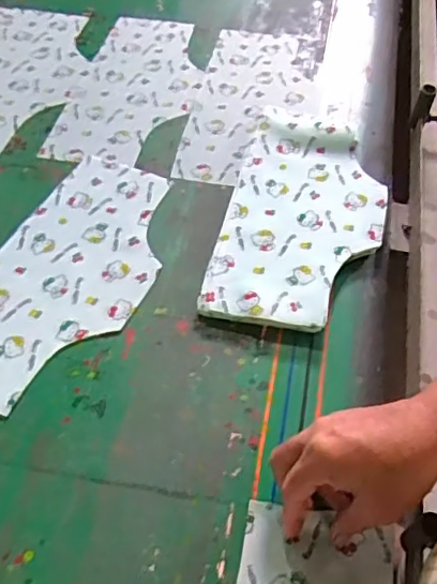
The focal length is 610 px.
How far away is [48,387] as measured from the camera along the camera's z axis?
1.926 ft

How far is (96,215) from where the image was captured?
0.71 metres

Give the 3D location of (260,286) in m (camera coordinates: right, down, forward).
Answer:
(0.046, -0.006, 0.623)

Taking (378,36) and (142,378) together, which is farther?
(378,36)

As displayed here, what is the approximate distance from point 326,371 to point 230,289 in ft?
0.42

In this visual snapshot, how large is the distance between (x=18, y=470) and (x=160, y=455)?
11.9 centimetres

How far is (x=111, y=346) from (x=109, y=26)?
0.60 meters

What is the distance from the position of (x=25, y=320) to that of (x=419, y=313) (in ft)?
1.33

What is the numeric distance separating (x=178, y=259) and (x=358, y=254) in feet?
0.64

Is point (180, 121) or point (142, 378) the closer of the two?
point (142, 378)

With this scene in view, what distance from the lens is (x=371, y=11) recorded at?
984 mm

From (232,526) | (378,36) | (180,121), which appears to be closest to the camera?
(232,526)

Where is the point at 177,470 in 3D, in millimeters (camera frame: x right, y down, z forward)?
(-33, 153, 532)

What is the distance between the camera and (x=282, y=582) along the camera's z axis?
47.5cm

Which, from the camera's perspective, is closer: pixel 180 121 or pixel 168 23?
pixel 180 121

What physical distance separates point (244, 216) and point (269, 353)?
0.17m

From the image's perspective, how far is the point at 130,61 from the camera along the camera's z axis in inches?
35.23

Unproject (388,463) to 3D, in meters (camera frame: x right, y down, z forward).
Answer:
(0.122, 0.121, 0.423)

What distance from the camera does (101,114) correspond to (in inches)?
32.94

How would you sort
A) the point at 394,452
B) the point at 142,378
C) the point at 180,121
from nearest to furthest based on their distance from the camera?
1. the point at 394,452
2. the point at 142,378
3. the point at 180,121

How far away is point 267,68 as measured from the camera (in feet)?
2.90

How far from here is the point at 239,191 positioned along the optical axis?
71.1cm

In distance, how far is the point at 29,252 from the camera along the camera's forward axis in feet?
2.26
